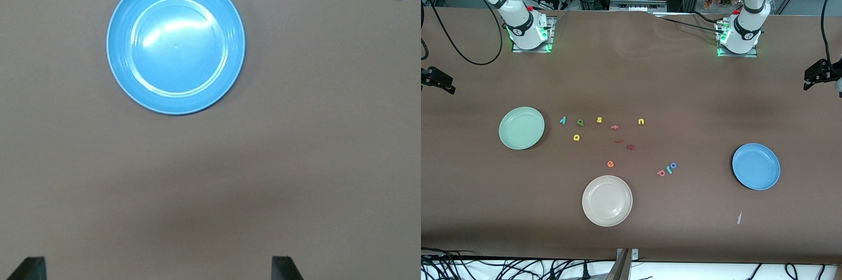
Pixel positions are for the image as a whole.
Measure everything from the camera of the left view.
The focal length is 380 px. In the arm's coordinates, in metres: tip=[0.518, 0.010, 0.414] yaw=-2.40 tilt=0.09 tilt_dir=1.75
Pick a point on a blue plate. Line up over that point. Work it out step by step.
Blue plate: at (177, 43)
Spot straight below the gripper: (190, 116)
Gap right in the image ≈ -0.019 m
Gap up in the image ≈ 0.108 m
Image right, in the arm's axes = (cos(yaw), sin(yaw)) = (cos(-2.40), sin(-2.40)) = (-0.737, -0.675)
Image up, in the arm's axes = (-sin(yaw), cos(yaw)) = (0.675, -0.737)
Move = gap right × image right + gap up × image up = -0.019 × (-0.737, -0.675) + 0.108 × (0.675, -0.737) = (0.087, -0.067) m
New position = tip + move = (0.518, 0.010) + (0.087, -0.067) = (0.605, -0.057) m
Length of the move = √(0.087² + (-0.067)²) = 0.110 m
Already lined up (within 0.02 m)? 0.110 ≥ 0.02, so no
